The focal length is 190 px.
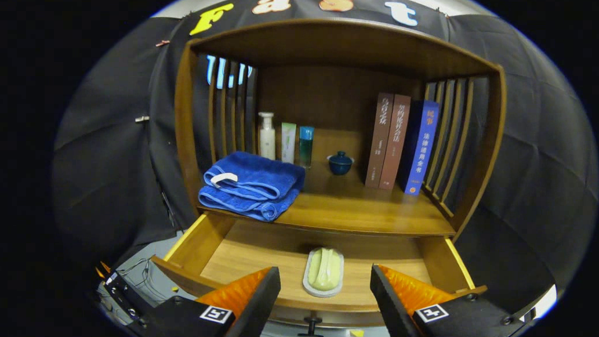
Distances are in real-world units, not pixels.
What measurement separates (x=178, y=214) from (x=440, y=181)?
154.0cm

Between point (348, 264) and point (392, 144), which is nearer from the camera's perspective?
point (348, 264)

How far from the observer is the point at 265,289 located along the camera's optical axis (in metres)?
0.096

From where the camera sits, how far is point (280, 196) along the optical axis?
328 millimetres

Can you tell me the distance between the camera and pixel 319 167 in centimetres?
57.6

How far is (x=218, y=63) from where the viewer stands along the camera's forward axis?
1.089ft

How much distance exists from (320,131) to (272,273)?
524 millimetres

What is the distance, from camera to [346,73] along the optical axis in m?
0.502

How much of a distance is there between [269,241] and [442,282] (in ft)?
1.276

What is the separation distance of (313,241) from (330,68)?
1.825 ft

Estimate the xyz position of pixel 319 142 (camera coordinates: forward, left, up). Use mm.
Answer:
(599, -63, 96)

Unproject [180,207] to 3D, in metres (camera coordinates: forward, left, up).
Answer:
(1.188, 0.900, -0.295)

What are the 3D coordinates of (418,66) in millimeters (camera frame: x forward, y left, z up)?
(325, -264, 297)

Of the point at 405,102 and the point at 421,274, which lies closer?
the point at 421,274

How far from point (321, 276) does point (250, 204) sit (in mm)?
190

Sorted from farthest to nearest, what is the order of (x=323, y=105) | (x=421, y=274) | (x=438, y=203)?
(x=323, y=105) → (x=438, y=203) → (x=421, y=274)

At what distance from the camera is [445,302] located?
0.149ft

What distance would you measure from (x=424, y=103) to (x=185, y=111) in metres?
0.481

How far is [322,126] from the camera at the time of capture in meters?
0.578

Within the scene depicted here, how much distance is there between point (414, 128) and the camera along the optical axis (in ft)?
1.260

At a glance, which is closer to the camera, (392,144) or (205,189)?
(205,189)

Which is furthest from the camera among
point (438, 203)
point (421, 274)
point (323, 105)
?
point (323, 105)

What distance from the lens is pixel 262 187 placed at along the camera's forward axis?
338 mm
